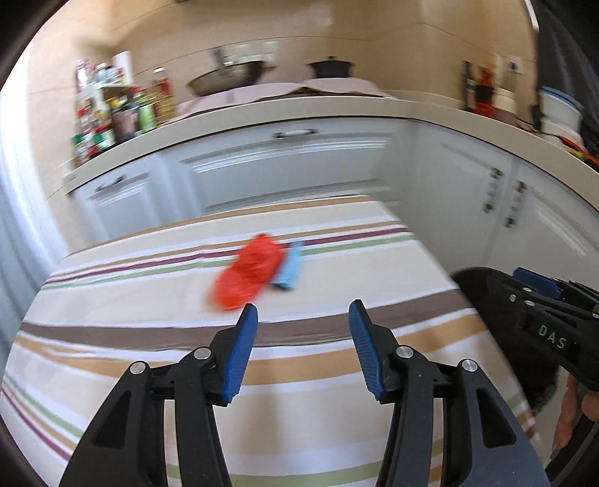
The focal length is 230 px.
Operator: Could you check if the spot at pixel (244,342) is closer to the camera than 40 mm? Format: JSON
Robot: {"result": false}
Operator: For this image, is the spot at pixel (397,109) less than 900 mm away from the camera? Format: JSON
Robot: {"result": true}
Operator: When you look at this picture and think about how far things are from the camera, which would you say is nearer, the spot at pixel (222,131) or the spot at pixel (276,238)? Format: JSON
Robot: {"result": "spot at pixel (276,238)"}
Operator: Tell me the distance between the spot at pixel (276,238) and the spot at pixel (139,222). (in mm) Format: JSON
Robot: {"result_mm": 585}
